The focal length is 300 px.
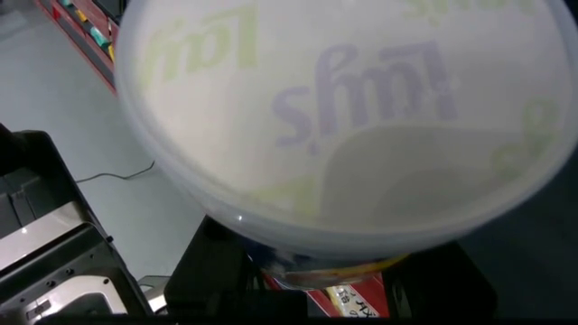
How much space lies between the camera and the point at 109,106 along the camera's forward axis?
1.557 m

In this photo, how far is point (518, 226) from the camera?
0.270 m

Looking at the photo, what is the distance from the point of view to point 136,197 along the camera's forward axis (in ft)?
4.448

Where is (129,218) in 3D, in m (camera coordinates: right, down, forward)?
(-0.697, 0.247, 1.309)

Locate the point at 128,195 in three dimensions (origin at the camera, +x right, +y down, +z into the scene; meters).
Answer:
(-0.730, 0.153, 1.365)

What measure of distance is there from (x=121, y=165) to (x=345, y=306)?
4.092ft

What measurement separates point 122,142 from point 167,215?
47.5 cm

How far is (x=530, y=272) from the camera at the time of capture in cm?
24.8

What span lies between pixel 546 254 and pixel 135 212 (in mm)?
1399

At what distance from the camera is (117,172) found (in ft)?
4.553

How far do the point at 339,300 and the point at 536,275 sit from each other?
1.347ft

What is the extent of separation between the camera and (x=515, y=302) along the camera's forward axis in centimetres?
23.7

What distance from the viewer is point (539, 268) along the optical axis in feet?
0.818

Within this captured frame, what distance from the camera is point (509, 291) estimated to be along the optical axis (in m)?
0.241

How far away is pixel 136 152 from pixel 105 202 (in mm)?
270

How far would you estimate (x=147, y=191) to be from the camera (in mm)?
1363

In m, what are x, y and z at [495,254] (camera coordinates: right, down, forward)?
(0.183, 0.081, 0.258)

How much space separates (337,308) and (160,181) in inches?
41.98
